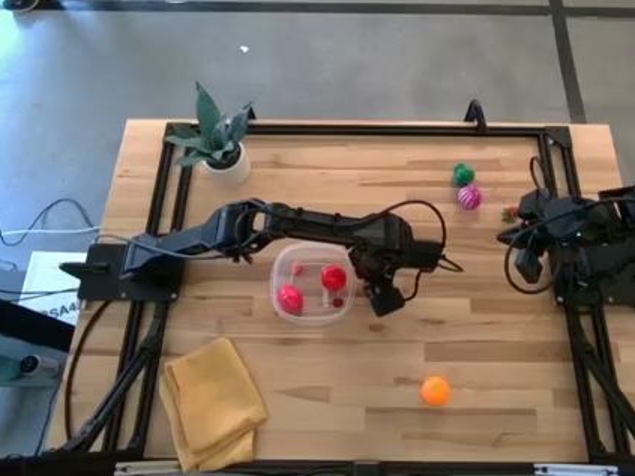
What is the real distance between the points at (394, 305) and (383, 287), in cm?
4.1
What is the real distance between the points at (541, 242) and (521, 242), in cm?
3.1
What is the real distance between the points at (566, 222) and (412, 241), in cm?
26.1
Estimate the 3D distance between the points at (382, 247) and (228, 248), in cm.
24.6
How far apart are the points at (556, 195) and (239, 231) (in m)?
0.56
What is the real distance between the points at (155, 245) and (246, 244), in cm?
25.0
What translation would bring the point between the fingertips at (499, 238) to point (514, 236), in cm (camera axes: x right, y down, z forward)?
1.3, -0.6, -4.5
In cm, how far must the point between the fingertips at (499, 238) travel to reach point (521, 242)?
7.9
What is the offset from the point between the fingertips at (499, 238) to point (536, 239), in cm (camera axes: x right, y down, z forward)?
4.1, -0.3, -7.9
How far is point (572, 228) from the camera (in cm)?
68.6
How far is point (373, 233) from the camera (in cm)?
77.9
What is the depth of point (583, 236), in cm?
70.2
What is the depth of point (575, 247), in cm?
77.8
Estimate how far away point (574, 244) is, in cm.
77.0
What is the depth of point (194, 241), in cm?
82.7
